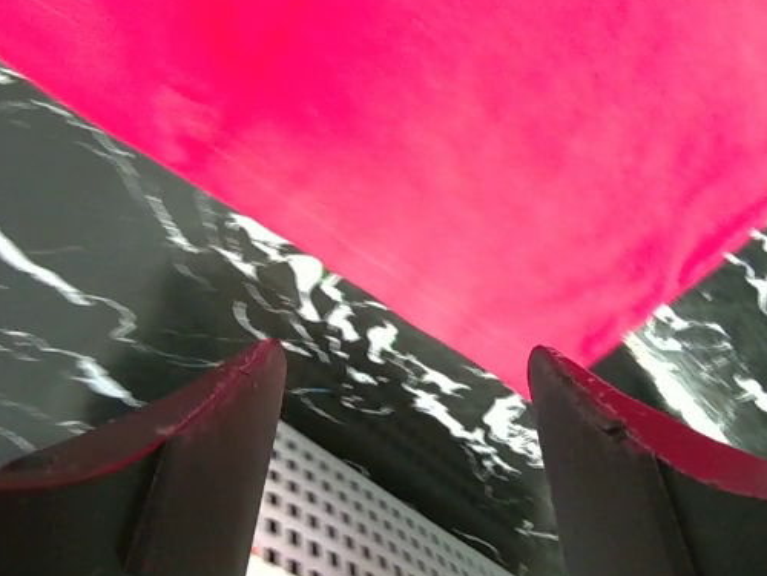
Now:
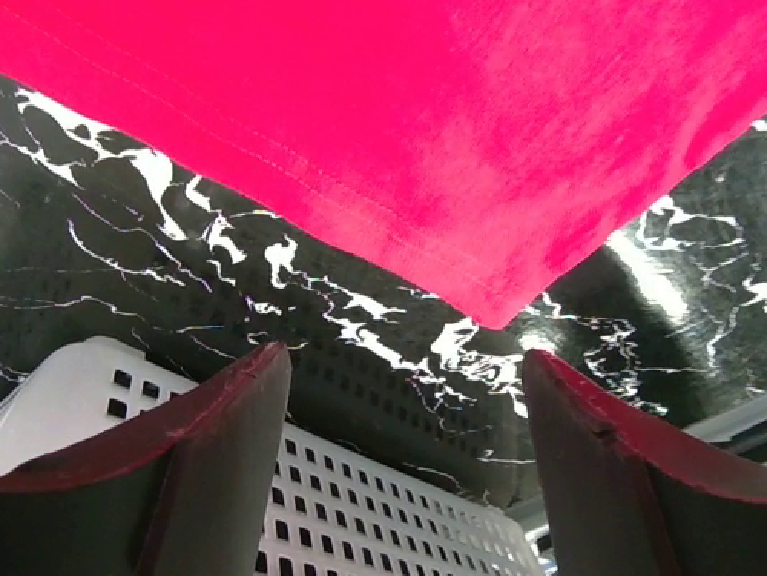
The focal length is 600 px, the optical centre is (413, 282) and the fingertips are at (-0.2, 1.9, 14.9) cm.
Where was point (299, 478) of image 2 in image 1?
[360, 509]
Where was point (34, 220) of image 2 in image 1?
[217, 300]
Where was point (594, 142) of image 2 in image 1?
[612, 265]
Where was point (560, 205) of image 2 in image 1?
[587, 309]
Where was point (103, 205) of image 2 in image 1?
[266, 292]
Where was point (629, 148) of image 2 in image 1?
[637, 270]
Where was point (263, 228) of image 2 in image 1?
[374, 316]
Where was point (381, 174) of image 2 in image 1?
[460, 279]
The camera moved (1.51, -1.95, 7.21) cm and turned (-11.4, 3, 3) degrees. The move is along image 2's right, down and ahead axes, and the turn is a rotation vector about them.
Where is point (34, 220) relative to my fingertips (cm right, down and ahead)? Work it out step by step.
Match in image 1: (217, 300)
Lens distortion: small
Without the rotation = (217, 300) rotated by (11.4, -3, -3) degrees = (177, 190)
Disparity in x = 177 - 34 = 143 px
Pixels from centre = 177 - 413 = -236 px
Depth = (focal length * move right - pixels from centre * move ahead) / disparity = (600 * 1.51 - (-236) * 7.21) / 143 = (906 - (-1701.56)) / 143 = 2607.56 / 143 = 18.2 cm
Right of the camera = (x - centre x) * depth / focal length = (34 - 413) * 18.2 / 600 = -11.5 cm
Down from the camera = (y - centre y) * depth / focal length = (220 - 282) * 18.2 / 600 = -1.9 cm
Offset = (right, down, depth) - fingertips = (-11.5, -1.9, 18.2) - (-0.2, 1.9, 14.9) = (-11.3, -3.8, 3.3) cm
If I closed now, would that point be between the fingertips? no
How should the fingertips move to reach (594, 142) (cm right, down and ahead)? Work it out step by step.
Match in image 1: (612, 265)
Lens distortion: small, but the shift is too small to rely on once the turn is undone
Depth ~ 17.8 cm
Right of the camera = (x - centre x) * depth / focal length = (594 - 413) * 17.8 / 600 = 5.4 cm
Down from the camera = (y - centre y) * depth / focal length = (142 - 282) * 17.8 / 600 = -4.2 cm
Offset = (right, down, depth) - fingertips = (5.4, -4.2, 17.8) - (-0.2, 1.9, 14.9) = (5.6, -6.1, 2.9) cm
If I closed now, would that point be between the fingertips? no
